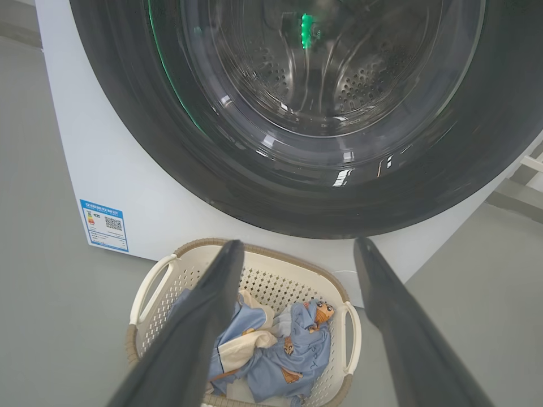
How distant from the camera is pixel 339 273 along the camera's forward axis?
50.1cm

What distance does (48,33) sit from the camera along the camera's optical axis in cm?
30.5

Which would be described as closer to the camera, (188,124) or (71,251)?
(188,124)

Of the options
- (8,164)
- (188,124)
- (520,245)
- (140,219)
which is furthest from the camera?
(520,245)

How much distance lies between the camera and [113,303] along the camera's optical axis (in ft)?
1.600

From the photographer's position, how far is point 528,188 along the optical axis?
45.14 inches

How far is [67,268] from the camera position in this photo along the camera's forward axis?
0.511m

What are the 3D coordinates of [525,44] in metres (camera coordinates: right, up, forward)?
(0.224, 0.141, 0.212)

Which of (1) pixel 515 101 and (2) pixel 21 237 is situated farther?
(2) pixel 21 237

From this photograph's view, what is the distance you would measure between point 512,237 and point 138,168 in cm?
121.0

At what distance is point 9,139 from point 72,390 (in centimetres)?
60.3

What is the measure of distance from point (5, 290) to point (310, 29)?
580 millimetres

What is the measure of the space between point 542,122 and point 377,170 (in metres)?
0.168

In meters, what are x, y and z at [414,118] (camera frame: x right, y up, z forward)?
(0.171, 0.102, 0.316)

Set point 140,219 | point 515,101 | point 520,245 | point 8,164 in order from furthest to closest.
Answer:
point 520,245 > point 8,164 > point 140,219 > point 515,101

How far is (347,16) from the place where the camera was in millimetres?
284

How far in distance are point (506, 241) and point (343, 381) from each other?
3.080 ft

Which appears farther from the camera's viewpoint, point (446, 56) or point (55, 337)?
point (55, 337)

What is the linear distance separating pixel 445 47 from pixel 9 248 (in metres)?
0.710

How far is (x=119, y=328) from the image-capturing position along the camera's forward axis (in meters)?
0.463

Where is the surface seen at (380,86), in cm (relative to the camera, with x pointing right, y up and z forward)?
(13.1, 14.1, 32.0)

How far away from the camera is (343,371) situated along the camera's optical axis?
0.364 meters

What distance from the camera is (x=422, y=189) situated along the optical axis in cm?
31.4
